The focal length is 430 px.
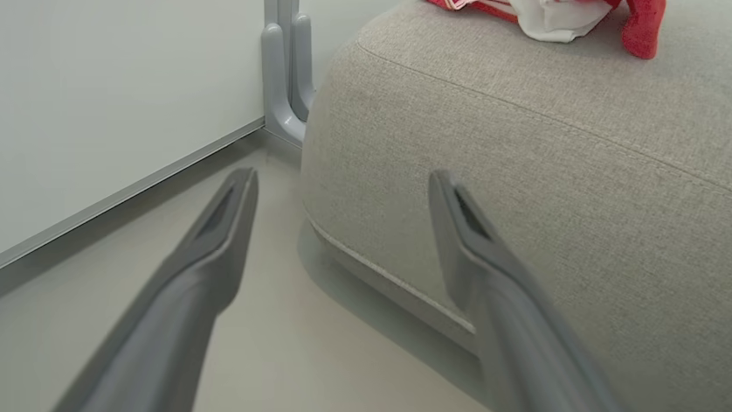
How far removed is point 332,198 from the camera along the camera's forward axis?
44.5cm

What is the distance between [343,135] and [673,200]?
256 millimetres

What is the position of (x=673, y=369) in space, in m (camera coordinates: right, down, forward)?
(0.220, 0.117, 0.326)

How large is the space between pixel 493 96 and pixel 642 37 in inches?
4.88

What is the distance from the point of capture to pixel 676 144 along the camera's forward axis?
29.5 centimetres

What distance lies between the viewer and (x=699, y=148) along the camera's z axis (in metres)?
0.292

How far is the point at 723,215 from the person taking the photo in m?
0.281

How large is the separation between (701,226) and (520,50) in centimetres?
18.0

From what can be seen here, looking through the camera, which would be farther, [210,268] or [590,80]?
[590,80]

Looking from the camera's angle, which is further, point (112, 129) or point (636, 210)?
point (112, 129)

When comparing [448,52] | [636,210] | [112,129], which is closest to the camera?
[636,210]

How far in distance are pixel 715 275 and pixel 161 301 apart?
1.111 ft

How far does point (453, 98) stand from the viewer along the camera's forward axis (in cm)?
34.2

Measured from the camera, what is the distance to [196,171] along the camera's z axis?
0.701 meters

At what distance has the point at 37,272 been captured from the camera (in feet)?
1.703

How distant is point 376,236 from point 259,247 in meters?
0.237

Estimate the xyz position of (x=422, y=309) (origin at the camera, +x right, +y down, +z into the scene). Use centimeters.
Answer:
(5.9, 10.7, 46.5)

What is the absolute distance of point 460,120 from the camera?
339 millimetres

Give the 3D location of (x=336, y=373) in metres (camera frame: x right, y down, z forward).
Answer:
(-0.033, 0.188, 0.495)

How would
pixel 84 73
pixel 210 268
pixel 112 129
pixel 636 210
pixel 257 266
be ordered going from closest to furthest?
pixel 210 268 < pixel 636 210 < pixel 84 73 < pixel 112 129 < pixel 257 266

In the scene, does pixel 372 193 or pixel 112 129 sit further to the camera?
pixel 112 129

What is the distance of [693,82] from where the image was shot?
32.4cm

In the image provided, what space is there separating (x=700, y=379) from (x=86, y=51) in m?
0.616
